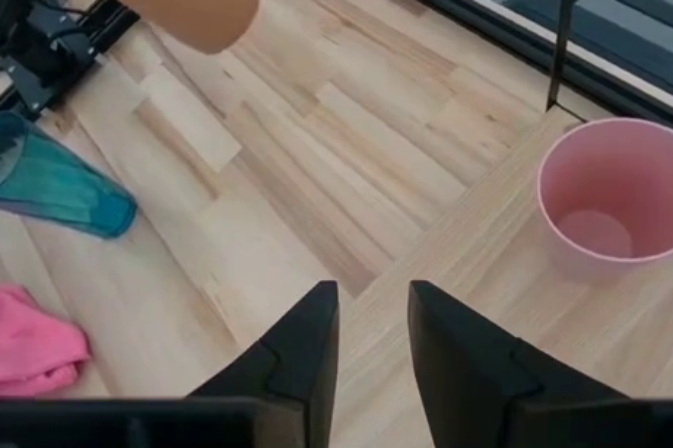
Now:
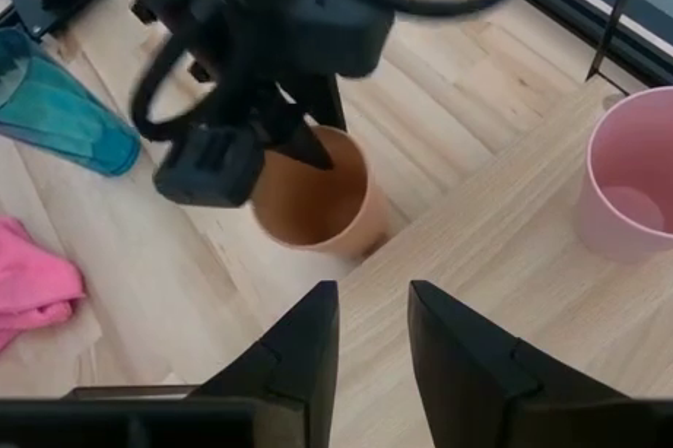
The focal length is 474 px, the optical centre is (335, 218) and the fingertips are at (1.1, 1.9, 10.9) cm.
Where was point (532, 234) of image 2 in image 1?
[508, 262]
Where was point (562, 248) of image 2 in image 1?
[538, 275]
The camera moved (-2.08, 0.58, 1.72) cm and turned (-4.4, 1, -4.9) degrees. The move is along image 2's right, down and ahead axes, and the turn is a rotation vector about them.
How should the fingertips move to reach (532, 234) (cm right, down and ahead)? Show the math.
In image 1: (508, 262)
Lens distortion: small
Without the rotation = (508, 262) rotated by (4.4, -1, 4.9) degrees = (495, 239)
Parallax in x = 495 − 532 = -37 px
Pixels from centre = 495 − 335 = 160 px
Depth = (focal length × move right − pixels from centre × move ahead) / parallax = (474 × (-2.08) − 160 × 1.72) / (-37) = (-985.92 − 275.2) / (-37) = -1261.12 / (-37) = 34.1 cm
Right of the camera = (x − centre x) × depth / focal length = (532 − 335) × 34.1 / 474 = 14.2 cm
Down from the camera = (y − centre y) × depth / focal length = (234 − 218) × 34.1 / 474 = 1.2 cm
Offset = (right, down, depth) − fingertips = (14.2, 1.2, 34.1) − (1.1, 1.9, 10.9) = (13.1, -0.7, 23.2) cm
Between the fingers? no
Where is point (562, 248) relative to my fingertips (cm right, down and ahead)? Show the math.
In image 1: (538, 275)
Lens distortion: small
Without the rotation = (538, 275) rotated by (4.4, -1, 4.9) degrees = (523, 255)
Parallax in x = 523 − 562 = -39 px
Pixels from centre = 523 − 335 = 188 px
Depth = (focal length × move right − pixels from centre × move ahead) / parallax = (474 × (-2.08) − 188 × 1.72) / (-39) = (-985.92 − 323.36) / (-39) = -1309.28 / (-39) = 33.6 cm
Right of the camera ≈ 16.3 cm
Down from the camera ≈ 2.2 cm
Offset = (right, down, depth) − fingertips = (16.3, 2.2, 33.6) − (1.1, 1.9, 10.9) = (15.2, 0.3, 22.7) cm
Between the fingers? no
